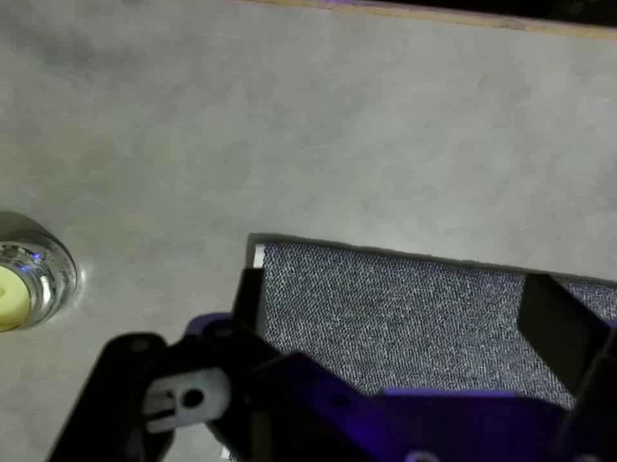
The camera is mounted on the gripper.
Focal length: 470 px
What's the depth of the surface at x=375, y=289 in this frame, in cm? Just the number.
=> 43.8
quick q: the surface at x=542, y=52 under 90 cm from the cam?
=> yes
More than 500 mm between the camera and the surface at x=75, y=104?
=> no
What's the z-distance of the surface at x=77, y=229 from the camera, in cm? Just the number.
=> 42.8
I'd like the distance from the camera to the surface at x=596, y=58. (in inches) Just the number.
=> 16.3
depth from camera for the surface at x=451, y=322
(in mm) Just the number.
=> 444
